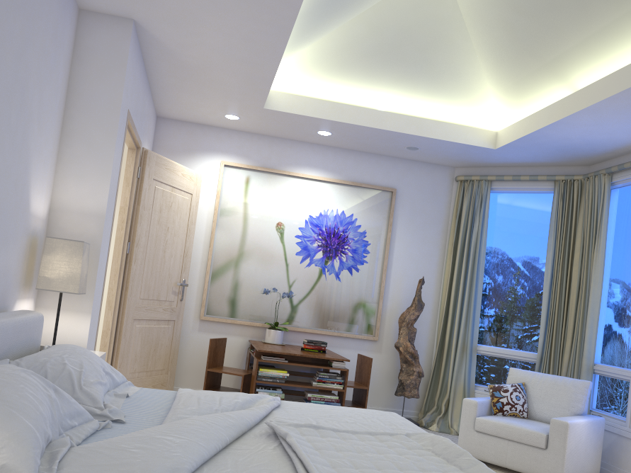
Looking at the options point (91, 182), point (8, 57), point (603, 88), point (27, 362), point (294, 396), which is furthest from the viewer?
point (294, 396)

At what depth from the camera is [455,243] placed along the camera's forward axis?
603 cm

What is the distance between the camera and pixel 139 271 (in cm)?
483

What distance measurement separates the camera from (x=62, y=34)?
3312 mm

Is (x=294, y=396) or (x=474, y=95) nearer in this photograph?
(x=474, y=95)

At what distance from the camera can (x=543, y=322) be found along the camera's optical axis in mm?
5477

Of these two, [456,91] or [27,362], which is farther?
[456,91]

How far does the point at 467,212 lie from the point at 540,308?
3.63 ft

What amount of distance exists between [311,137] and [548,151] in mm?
2032

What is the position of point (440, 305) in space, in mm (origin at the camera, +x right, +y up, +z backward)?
(1206, -666, -6036)

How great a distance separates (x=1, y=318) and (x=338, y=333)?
3.82 m

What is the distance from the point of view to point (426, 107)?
5364 millimetres

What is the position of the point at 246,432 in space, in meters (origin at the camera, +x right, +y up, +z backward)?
(-0.26, -0.73, -2.30)

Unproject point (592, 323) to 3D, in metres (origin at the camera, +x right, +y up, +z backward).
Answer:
(2.24, -0.71, -5.08)

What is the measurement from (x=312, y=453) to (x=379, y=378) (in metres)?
4.08

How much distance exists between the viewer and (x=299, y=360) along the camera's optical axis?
16.7 ft

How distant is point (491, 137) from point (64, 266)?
3697mm

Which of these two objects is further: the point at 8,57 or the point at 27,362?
the point at 8,57

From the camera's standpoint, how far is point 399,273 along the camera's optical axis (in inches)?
237

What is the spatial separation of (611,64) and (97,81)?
3.15 meters

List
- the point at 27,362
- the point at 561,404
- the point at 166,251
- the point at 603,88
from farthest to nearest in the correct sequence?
the point at 166,251 > the point at 561,404 > the point at 603,88 > the point at 27,362

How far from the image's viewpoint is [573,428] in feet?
13.6

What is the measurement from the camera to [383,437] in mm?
2316
